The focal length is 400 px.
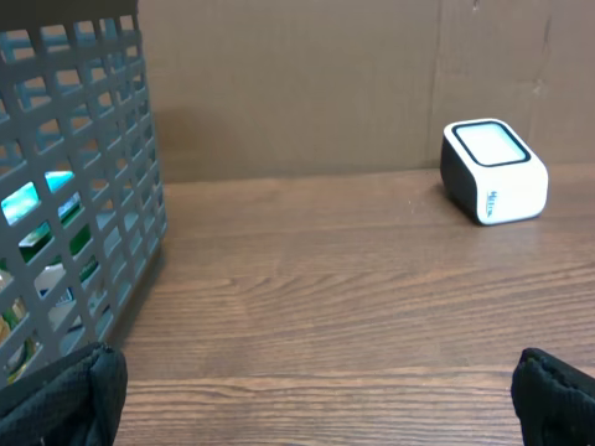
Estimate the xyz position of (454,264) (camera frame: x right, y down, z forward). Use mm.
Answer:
(159, 42, 400)

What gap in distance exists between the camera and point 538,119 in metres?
0.569

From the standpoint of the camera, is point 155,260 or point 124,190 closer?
point 124,190

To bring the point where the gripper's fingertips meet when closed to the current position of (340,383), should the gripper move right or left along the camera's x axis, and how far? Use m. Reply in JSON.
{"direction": "right", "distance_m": 0.028}

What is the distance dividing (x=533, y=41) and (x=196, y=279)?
52.6 cm

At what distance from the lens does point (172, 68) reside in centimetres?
57.6

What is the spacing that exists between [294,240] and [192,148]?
264 mm

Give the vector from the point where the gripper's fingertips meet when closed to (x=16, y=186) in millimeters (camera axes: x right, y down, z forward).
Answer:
(-143, -52, 111)

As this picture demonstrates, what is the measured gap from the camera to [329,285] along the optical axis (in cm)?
39.0

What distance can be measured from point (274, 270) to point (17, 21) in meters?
0.285

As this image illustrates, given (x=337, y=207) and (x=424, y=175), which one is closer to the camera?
(x=337, y=207)

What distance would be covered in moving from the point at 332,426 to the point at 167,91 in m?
0.508

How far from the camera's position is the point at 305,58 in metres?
0.555

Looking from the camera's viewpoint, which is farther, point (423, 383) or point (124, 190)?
point (124, 190)

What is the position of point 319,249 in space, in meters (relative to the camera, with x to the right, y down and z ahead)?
(0.024, 0.029, 0.446)

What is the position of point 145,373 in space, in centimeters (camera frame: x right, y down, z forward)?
(-11.7, 11.7, 31.5)

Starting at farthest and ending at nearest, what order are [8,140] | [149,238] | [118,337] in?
[149,238], [118,337], [8,140]

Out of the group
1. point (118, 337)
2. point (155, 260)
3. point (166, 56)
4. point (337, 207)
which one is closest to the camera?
point (118, 337)

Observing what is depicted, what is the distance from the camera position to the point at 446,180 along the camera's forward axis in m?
0.519

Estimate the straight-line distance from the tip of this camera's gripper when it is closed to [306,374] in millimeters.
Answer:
221

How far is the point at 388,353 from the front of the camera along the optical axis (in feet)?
1.017

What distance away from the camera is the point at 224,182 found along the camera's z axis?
0.631m

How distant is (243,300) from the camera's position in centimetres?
38.1

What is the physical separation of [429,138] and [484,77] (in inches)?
4.28

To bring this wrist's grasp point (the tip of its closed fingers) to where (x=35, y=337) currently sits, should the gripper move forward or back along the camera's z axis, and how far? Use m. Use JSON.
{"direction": "forward", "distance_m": 0.133}

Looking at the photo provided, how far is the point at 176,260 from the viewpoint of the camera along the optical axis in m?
0.451

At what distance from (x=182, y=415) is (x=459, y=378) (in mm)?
197
